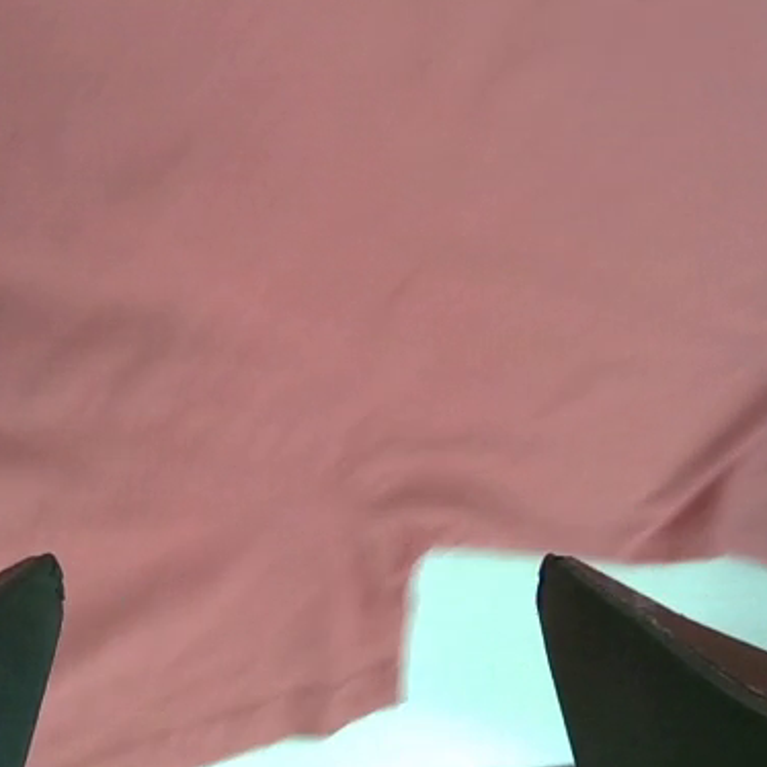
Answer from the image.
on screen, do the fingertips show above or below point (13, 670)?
Above.
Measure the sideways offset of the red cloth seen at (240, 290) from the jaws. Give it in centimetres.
1.6 centimetres left.
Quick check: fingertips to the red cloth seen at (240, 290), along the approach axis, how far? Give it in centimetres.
Approximately 13.7 centimetres.
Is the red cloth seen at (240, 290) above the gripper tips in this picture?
Yes.
